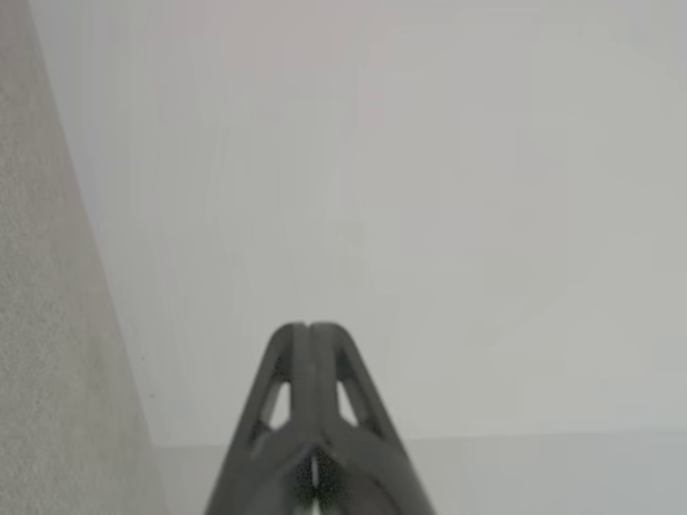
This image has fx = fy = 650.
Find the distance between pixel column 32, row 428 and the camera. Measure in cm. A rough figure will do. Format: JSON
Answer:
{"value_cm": 31}
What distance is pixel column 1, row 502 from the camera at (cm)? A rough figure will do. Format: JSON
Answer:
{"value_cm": 28}
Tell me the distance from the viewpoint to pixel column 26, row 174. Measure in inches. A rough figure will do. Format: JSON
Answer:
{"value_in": 13}
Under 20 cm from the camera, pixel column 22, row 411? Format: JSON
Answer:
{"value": false}
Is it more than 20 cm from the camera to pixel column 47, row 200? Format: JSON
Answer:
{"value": true}
